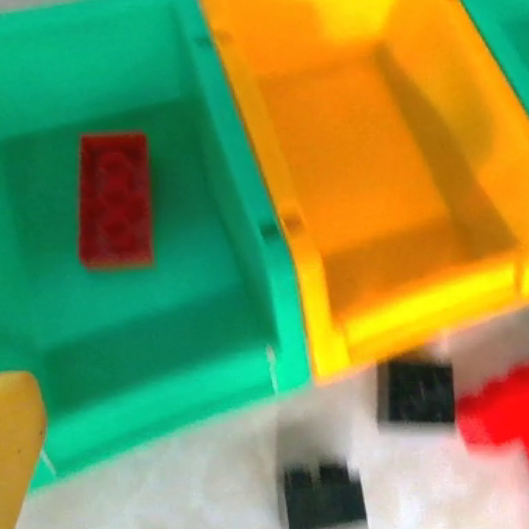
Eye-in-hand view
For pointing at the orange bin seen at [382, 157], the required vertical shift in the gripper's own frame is down.
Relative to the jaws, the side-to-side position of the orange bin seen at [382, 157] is 4.3 cm right.
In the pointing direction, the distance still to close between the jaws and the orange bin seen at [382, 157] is 22.3 cm.
